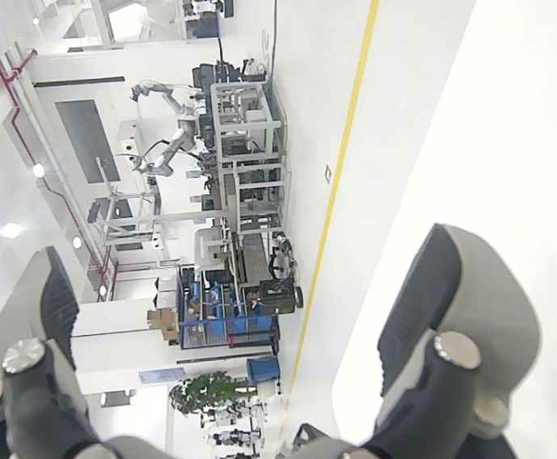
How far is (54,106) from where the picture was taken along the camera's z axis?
25.734 feet

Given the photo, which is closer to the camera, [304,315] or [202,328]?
[304,315]

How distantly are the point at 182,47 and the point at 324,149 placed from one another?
6163mm

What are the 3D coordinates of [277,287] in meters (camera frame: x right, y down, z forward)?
(-0.053, 0.706, 4.473)

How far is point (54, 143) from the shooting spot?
816.4 cm

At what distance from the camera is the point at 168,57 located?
24.860 ft

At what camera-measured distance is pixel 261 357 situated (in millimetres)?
6432

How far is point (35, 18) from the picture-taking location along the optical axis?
663.2cm

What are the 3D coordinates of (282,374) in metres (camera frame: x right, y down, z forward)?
(0.013, 2.433, 6.085)

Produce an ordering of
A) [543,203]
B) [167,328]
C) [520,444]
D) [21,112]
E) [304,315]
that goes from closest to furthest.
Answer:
[543,203]
[520,444]
[304,315]
[167,328]
[21,112]

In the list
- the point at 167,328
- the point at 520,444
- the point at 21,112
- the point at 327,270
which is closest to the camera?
the point at 520,444

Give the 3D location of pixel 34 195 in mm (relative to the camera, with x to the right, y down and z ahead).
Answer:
(-6069, -844, 8087)

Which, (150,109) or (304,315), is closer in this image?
(304,315)

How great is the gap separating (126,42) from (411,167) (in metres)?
7.906

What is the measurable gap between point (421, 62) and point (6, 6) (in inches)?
311.00

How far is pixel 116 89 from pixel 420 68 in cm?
798.6

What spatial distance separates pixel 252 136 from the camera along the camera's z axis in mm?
4308

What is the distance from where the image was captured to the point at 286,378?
223.77 inches

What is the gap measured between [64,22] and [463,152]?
9.867 meters

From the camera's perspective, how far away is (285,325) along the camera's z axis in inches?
213.84

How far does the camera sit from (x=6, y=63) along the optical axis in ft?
22.922

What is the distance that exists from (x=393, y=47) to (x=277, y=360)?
5624 mm
